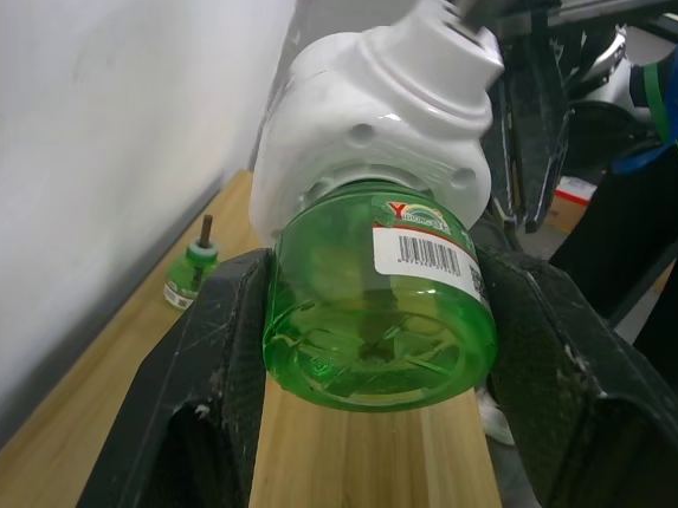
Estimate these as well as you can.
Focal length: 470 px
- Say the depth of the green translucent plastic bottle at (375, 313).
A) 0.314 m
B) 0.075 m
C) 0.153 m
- B
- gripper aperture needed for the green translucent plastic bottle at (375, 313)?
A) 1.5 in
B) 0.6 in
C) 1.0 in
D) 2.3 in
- A
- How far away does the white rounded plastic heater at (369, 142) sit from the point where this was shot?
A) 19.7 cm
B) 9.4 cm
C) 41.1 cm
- B
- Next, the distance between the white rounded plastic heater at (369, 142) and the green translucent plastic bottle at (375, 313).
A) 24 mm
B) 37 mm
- B
